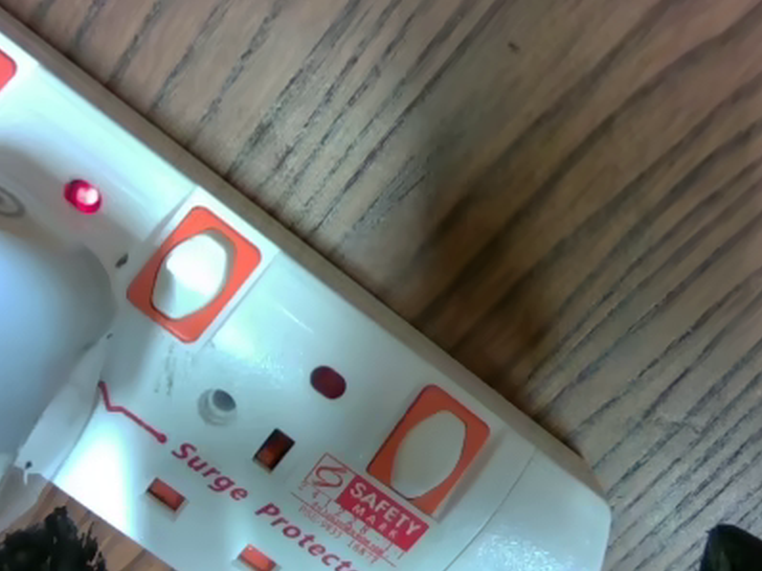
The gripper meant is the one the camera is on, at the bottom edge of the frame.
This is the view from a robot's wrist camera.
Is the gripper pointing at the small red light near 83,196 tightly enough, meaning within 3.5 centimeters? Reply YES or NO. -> NO.
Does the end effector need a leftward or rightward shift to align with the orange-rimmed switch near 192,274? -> Left.
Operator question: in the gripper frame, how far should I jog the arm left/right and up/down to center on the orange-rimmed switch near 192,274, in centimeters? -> Left 3.8 centimeters / up 3.3 centimeters.
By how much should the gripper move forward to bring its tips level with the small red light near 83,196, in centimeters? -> 3.7 centimeters.
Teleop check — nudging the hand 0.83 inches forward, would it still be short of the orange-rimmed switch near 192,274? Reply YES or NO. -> YES.
